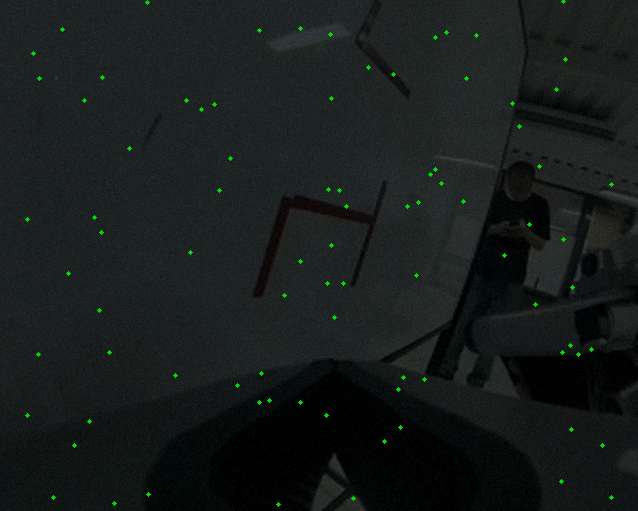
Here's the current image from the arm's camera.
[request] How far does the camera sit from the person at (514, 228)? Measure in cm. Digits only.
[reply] 201
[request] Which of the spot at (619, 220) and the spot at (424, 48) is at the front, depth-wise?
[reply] spot at (424, 48)
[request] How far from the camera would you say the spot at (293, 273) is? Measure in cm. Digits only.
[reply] 28
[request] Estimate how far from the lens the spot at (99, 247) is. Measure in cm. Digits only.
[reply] 15
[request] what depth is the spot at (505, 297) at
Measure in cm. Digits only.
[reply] 219
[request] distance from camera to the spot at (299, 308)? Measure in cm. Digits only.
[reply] 30
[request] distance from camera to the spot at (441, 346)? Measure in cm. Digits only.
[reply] 96
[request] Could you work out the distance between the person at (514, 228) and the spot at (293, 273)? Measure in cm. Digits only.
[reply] 222
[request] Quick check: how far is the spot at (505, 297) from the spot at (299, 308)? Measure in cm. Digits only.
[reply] 236
